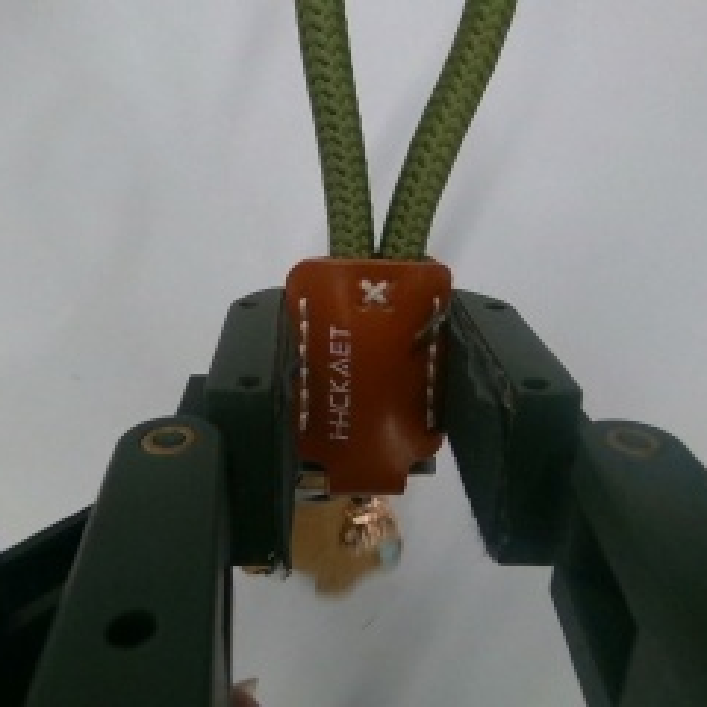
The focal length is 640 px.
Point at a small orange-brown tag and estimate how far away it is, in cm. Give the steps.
Location: (366, 304)
Endpoints: (368, 260), (368, 493)
Apparent size = 493 - 260 = 233 px
Physical size ≈ 3.8 cm
Depth = focal length · physical size / apparent size = 640 · 3.8 / 233 = 10.4 cm
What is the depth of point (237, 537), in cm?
8.2
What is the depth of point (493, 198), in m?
0.174
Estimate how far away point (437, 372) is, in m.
0.104
